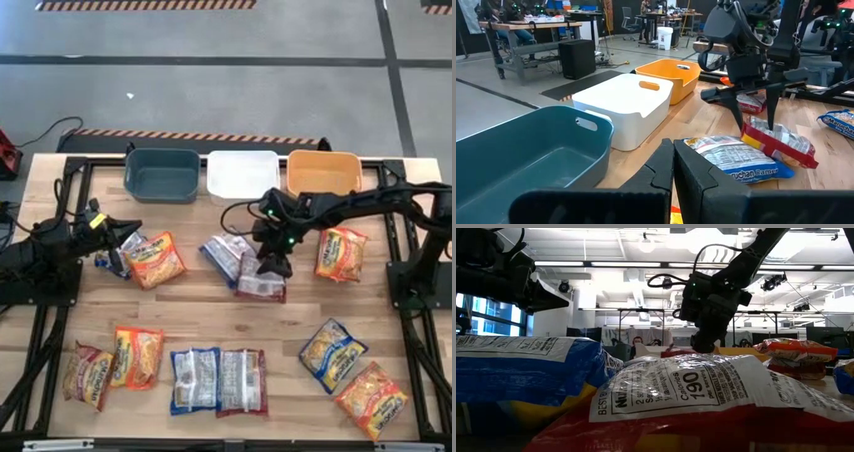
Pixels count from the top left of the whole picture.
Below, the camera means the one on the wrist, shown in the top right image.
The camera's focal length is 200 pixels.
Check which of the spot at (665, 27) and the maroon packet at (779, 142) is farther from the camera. the spot at (665, 27)
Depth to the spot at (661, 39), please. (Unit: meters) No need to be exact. 5.57 m
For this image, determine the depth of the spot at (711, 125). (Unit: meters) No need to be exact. 0.46 m
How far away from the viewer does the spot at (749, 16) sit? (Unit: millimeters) 347 mm
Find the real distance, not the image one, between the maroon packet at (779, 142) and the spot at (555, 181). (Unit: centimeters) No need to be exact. 34 cm
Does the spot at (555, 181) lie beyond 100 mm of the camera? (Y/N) Y
